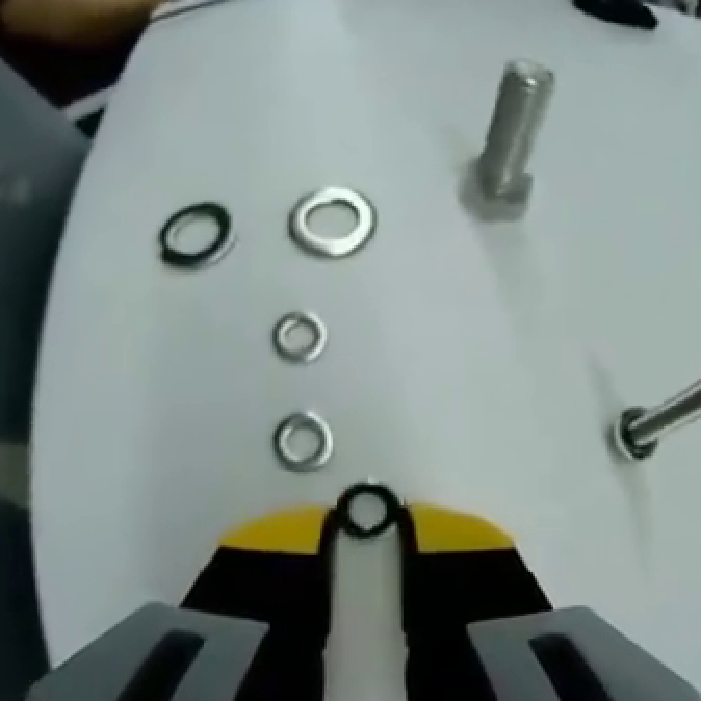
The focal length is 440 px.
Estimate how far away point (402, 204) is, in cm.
18.5
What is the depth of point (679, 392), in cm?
13.8
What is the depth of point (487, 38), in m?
0.272
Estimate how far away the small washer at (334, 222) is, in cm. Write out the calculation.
Physical size: about 3.5 cm
Edges: (290, 222), (375, 222)
Size in pixels = 375 - 290 = 85 px
Distance from the camera = focal length * physical size / size in pixels = 440 * 3.5 / 85 = 18.1 cm
